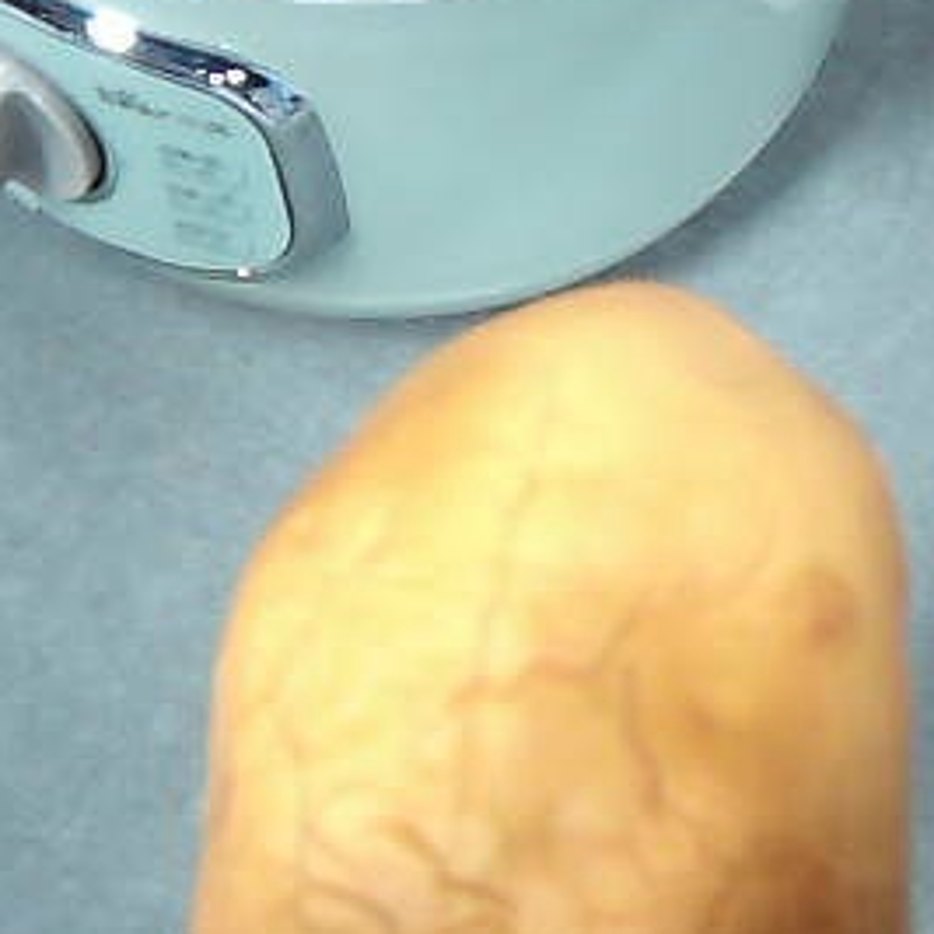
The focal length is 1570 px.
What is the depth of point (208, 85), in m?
0.293
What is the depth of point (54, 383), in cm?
39.3
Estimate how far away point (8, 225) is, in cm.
40.3
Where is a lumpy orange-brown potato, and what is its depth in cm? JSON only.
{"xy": [554, 890], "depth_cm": 8.9}
